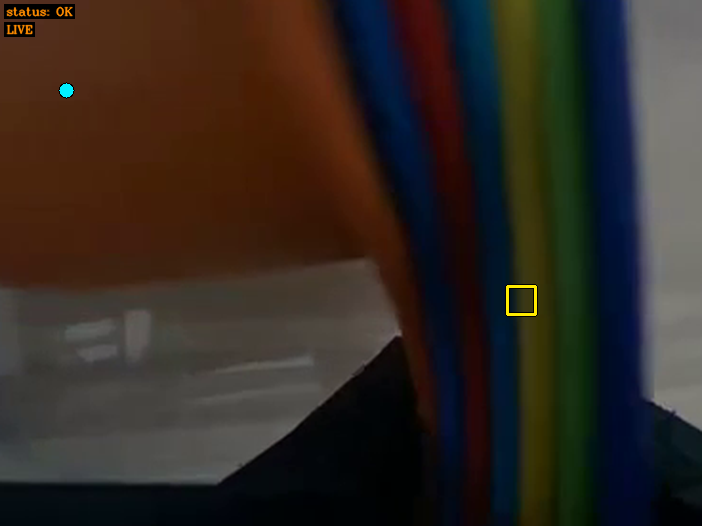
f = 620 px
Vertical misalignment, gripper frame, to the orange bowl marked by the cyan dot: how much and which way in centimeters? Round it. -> Roughly 5 centimetres up.
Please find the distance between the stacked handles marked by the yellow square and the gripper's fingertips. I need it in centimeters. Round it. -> My estimate: 4 centimetres.
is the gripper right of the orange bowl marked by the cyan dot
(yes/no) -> yes
